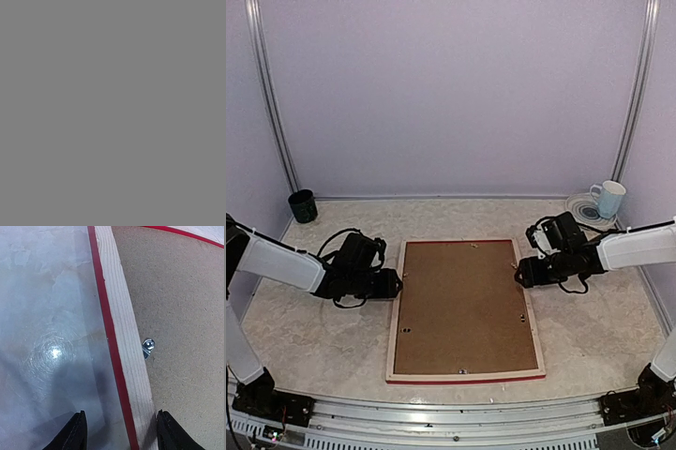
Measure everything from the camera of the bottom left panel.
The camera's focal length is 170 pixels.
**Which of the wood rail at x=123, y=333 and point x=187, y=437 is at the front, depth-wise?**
Point x=187, y=437.

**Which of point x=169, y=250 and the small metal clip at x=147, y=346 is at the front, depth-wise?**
The small metal clip at x=147, y=346.

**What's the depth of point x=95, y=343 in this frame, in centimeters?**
Approx. 11.4 cm.

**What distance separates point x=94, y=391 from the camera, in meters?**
Approx. 0.107 m.

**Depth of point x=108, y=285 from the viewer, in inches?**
Approx. 4.1 in.

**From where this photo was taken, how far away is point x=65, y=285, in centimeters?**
Approx. 11.7 cm.

